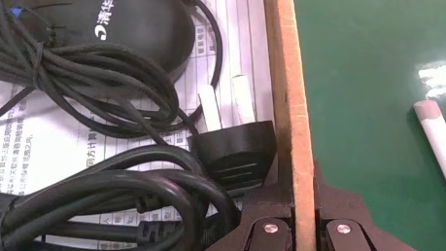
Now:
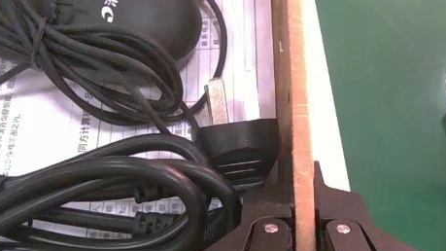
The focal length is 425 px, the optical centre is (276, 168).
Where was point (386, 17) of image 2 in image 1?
[348, 19]
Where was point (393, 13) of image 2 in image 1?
[354, 14]
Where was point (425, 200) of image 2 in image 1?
[394, 196]
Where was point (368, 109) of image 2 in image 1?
[335, 110]
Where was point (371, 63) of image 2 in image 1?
[336, 65]
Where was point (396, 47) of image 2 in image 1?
[359, 47]
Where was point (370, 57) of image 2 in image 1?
[334, 59]
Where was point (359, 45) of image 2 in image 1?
[322, 47]
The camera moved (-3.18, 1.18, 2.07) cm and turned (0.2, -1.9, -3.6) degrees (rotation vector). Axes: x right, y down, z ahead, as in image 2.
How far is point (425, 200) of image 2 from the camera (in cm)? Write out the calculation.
In image 1: (394, 196)
Lens distortion: small
Without the rotation = (394, 196) rotated by (-0.2, 1.9, 3.6) degrees = (407, 206)
Parallax in x = 407 − 425 = -18 px
Pixels from centre = 407 − 276 = 131 px
Depth = (focal length × move right − pixels from centre × move ahead) ÷ parallax = (425 × (-3.18) − 131 × 2.07) ÷ (-18) = (-1351.5 − 271.17) ÷ (-18) = -1622.67 ÷ (-18) = 90.1 cm
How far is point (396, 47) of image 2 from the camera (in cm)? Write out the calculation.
In image 1: (359, 47)
Lens distortion: small
Without the rotation = (359, 47) rotated by (-0.2, 1.9, 3.6) degrees = (381, 54)
Parallax in x = 381 − 396 = -15 px
Pixels from centre = 381 − 276 = 105 px
Depth = (focal length × move right − pixels from centre × move ahead) ÷ parallax = (425 × (-3.18) − 105 × 2.07) ÷ (-15) = (-1351.5 − 217.35) ÷ (-15) = -1568.85 ÷ (-15) = 104.6 cm
